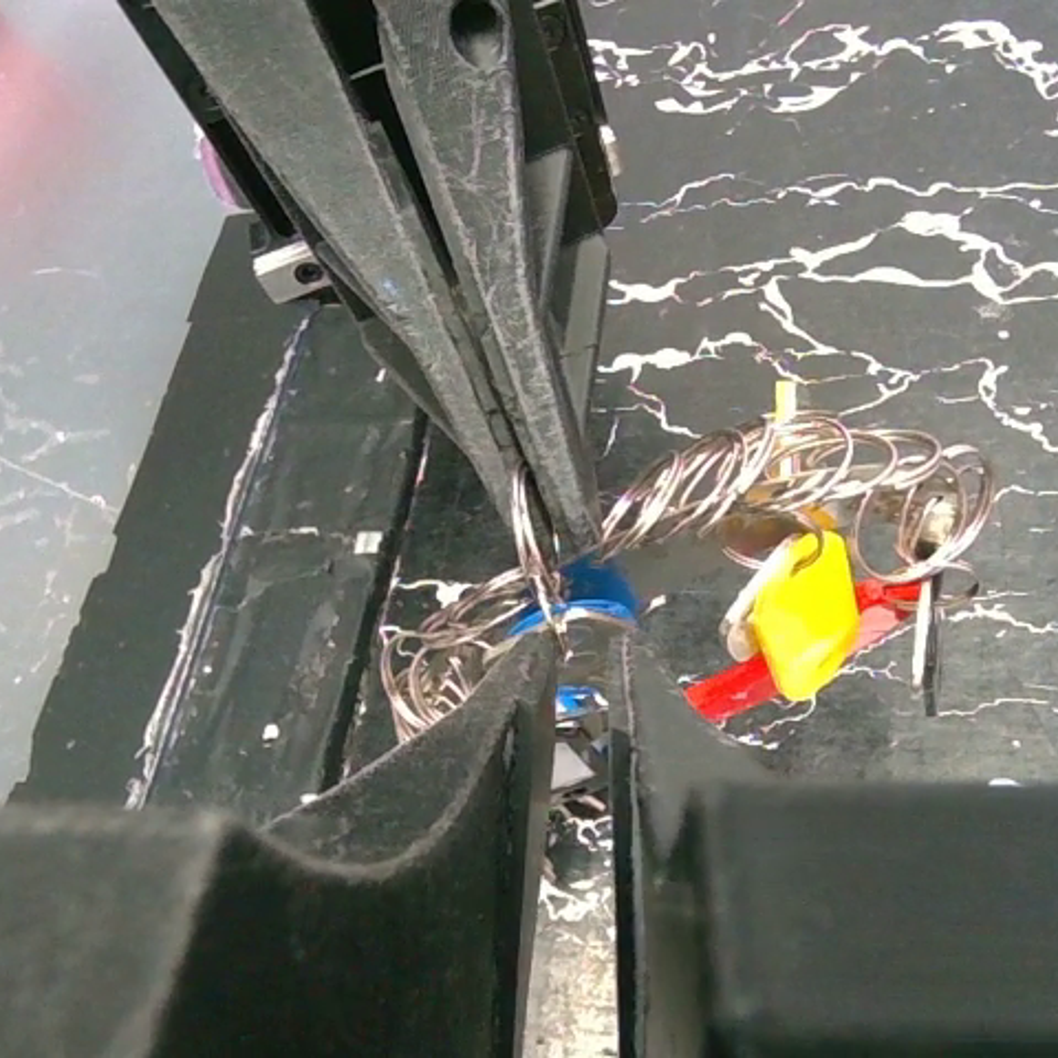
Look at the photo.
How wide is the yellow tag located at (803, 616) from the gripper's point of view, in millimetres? It's about 20 mm across.
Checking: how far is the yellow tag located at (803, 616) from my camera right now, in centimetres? Its depth is about 17.0 cm.
